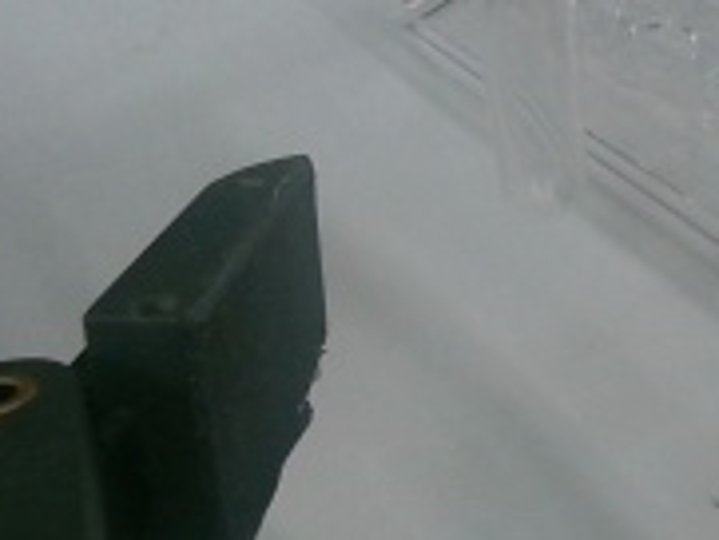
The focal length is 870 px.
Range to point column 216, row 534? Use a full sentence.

The camera depth at point column 216, row 534 is 7.9 cm.

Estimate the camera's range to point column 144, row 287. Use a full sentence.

Point column 144, row 287 is at a depth of 7.9 cm.

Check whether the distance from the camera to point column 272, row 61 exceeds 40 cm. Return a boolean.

false

